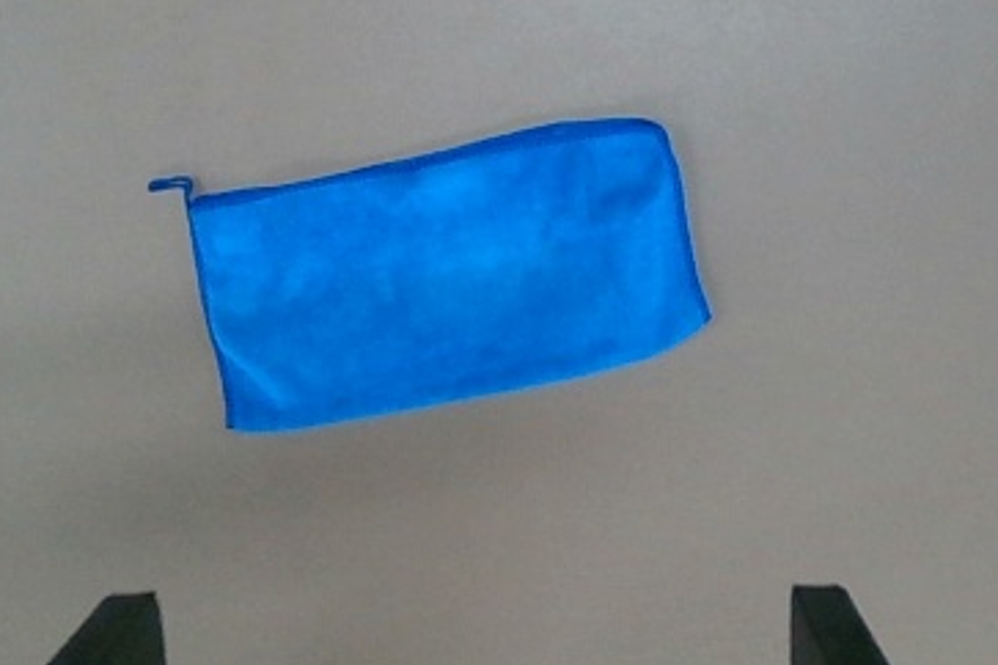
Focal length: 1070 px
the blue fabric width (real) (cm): 14.7
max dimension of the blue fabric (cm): 29.2
